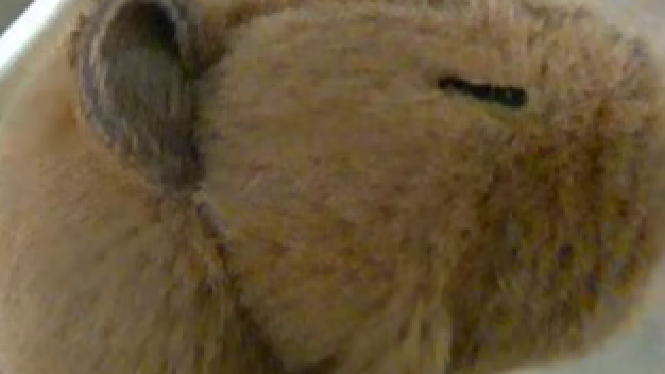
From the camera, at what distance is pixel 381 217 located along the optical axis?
0.069 metres

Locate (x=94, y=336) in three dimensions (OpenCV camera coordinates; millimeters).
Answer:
(-22, 14, 63)

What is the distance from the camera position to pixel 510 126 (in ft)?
0.240

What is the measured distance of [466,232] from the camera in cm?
7.0

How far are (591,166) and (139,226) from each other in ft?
0.152

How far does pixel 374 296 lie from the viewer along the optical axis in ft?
0.222

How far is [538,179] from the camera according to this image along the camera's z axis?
7.3 centimetres

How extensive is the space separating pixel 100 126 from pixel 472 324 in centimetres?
4.1

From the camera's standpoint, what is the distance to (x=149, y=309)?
0.064 m

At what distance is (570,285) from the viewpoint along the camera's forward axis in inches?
2.94

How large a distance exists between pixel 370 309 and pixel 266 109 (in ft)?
0.072

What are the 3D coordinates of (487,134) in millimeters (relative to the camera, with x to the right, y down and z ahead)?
(15, -5, 72)

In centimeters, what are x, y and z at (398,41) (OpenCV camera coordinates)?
(0.7, -1.6, 7.5)

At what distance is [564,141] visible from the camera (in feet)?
0.244

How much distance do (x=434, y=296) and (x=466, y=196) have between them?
0.010 m

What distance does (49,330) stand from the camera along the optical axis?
64 millimetres

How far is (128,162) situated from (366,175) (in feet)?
0.077

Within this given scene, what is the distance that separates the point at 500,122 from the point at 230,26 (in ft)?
0.100
